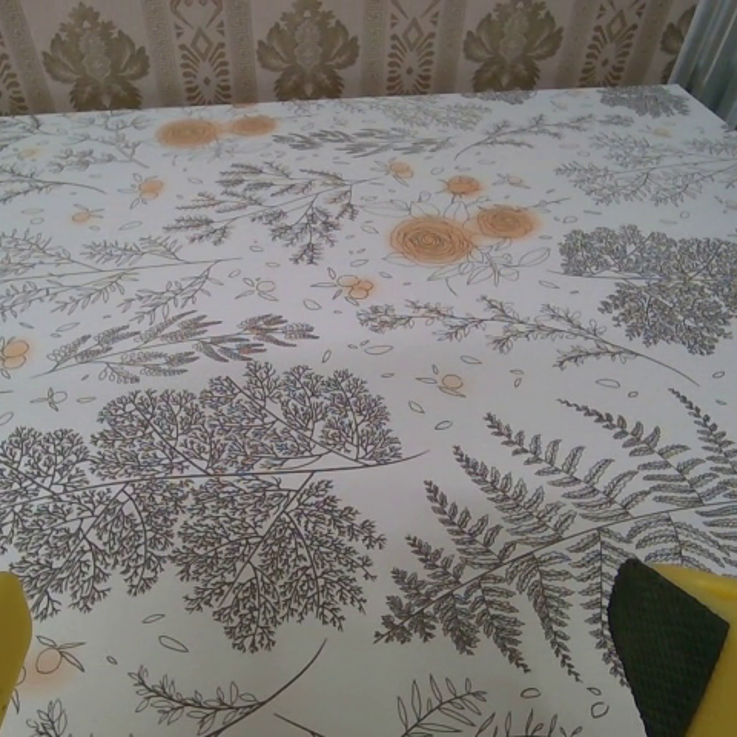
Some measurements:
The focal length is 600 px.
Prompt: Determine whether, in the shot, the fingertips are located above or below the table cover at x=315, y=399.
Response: below

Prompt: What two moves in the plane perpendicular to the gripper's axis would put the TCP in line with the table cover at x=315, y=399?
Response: 0.001 meters to the left, then 0.033 meters down

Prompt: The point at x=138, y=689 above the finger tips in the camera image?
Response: no

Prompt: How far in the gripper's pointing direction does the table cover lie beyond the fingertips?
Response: approximately 0.128 meters

